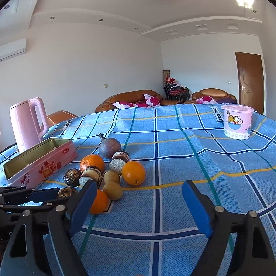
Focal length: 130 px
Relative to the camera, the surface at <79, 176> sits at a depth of 0.20 metres.
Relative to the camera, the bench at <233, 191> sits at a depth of 0.13 metres.
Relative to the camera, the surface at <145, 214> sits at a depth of 0.13 metres.
